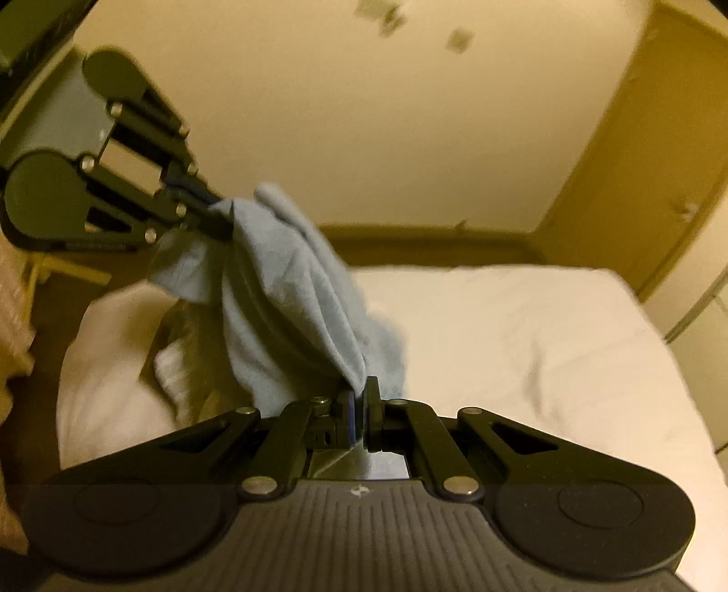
### What's the distance to the point at column 396, row 231 from the camera position? I need it in m. Digits only.
1.61

### How distant is the point at column 401, row 151 from the point at column 236, row 429? I need it in m. Digits only.
1.40

### What's the z-distance of the point at column 401, row 151 from the camera? I need it in m. Digits only.
1.28

### What's the distance between the point at column 396, row 231 and the point at column 335, row 162? I need it in m. Digits only.
0.51

### Which object, the point at column 412, row 63 or the point at column 630, row 151, has more distance to the camera?
point at column 630, row 151

